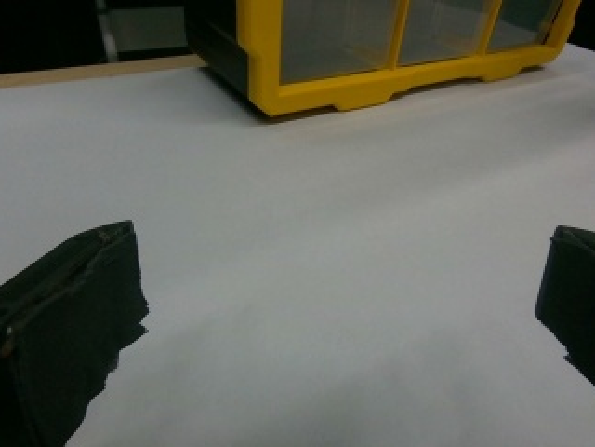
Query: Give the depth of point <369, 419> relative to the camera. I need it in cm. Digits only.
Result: 14.1
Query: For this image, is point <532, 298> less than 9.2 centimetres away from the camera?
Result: nope
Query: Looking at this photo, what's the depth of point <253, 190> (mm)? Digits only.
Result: 243
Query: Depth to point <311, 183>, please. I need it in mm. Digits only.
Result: 253
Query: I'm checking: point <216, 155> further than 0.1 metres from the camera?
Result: yep
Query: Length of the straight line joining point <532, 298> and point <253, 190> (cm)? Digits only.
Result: 15.8
